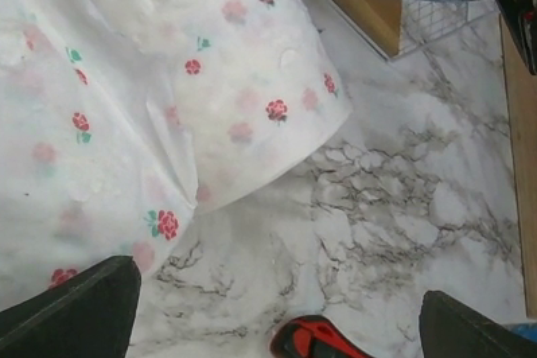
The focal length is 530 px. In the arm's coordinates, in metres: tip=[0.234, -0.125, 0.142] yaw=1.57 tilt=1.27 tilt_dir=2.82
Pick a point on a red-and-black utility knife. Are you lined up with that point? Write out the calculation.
Red-and-black utility knife: pixel (308, 345)
Going straight down, the gripper lands at: (63, 331)
Offset right in the picture ≈ 0.147 m
Offset up in the picture ≈ 0.000 m
Picture right, in the arm's axes = (cos(yaw), sin(yaw)) = (cos(1.57), sin(1.57)) = (0.001, 1.000)
Picture up, in the arm's axes = (-sin(yaw), cos(yaw)) = (-1.000, 0.001)
Move = offset right × picture right + offset up × picture up = 0.147 × (0.001, 1.000) + 0.000 × (-1.000, 0.001) = (0.000, 0.147) m
New position = tip + move = (0.234, -0.125) + (0.000, 0.147) = (0.234, 0.022) m
Distance to move = √(0.000² + 0.147²) = 0.147 m
Lined up (within 0.02 m)? 0.147 ≥ 0.02, so no
